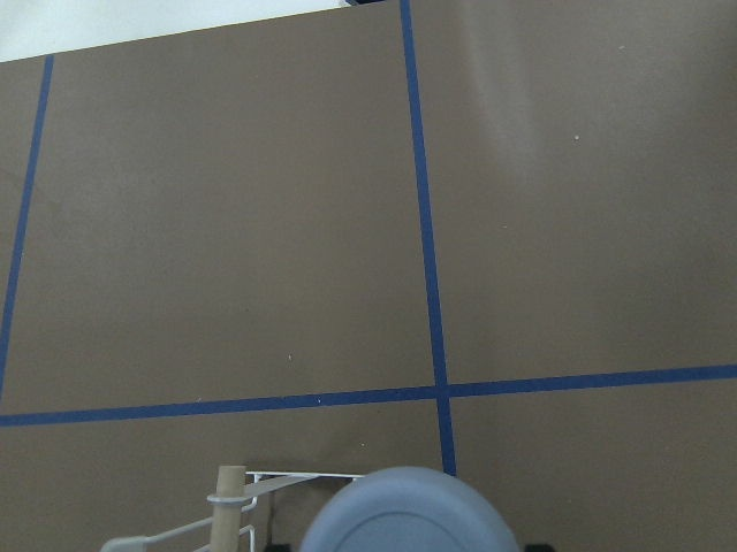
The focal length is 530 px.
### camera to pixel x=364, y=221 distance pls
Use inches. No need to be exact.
19 in

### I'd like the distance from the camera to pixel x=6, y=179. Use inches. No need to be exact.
22 in

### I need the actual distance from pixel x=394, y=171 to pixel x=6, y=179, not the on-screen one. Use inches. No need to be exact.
16 in

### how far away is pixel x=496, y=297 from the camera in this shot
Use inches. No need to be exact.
18 in

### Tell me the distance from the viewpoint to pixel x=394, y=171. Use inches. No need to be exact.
19 in

